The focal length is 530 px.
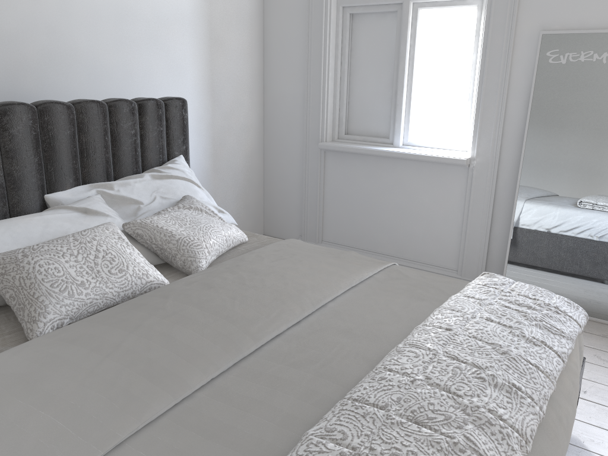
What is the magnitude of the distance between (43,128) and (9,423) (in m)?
1.40

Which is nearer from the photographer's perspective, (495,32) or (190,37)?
(495,32)

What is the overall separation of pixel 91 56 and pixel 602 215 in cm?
290

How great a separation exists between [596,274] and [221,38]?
278 centimetres

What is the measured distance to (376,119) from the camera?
376cm

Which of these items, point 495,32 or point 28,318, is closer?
point 28,318

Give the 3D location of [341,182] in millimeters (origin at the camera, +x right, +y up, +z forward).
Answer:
(277, 320, 3862)

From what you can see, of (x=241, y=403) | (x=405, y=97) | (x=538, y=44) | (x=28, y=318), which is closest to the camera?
(x=241, y=403)

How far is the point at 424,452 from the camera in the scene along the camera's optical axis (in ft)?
3.34

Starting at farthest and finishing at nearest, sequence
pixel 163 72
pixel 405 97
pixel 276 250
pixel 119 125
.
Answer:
pixel 405 97 > pixel 163 72 > pixel 119 125 > pixel 276 250

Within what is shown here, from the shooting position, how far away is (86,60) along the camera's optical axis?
283 cm

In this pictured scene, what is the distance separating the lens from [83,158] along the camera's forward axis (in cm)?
237

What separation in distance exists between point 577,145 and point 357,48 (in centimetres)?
162

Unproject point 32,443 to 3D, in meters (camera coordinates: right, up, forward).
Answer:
(-0.57, -0.46, 1.11)

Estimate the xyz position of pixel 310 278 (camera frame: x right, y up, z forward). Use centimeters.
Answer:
(2, -19, 187)

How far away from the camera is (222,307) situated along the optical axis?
1.60m

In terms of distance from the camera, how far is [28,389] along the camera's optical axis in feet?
4.12

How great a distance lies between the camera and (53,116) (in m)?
2.21

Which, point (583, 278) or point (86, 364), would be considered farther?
point (583, 278)

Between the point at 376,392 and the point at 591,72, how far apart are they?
241 cm

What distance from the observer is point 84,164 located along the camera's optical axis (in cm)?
238

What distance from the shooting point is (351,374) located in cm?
135

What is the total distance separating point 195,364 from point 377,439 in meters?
0.52
